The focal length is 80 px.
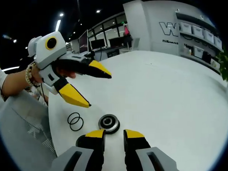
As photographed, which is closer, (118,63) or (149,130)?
(149,130)

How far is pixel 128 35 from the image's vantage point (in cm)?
186.7

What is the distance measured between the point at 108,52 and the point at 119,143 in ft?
6.826

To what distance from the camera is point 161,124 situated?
0.420 ft

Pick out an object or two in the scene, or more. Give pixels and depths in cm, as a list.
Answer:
- wheel (108, 123): 14.1 cm

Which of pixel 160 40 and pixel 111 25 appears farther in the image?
pixel 111 25

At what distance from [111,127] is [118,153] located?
5.5cm

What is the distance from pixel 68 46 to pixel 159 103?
5455 millimetres

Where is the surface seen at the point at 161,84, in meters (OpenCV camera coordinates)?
(0.171, -0.005, 0.240)

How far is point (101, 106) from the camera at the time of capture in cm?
21.1

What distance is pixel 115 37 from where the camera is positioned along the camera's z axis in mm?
3011

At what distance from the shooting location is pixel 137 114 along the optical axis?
16.6cm

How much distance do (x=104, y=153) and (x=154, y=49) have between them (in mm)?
1306

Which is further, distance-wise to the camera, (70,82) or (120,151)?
(70,82)

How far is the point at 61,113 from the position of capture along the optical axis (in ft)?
0.686

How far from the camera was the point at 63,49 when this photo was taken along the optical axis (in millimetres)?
131

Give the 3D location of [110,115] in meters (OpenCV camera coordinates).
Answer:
(-0.008, 0.063, 0.155)

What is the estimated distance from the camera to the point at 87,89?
306 mm
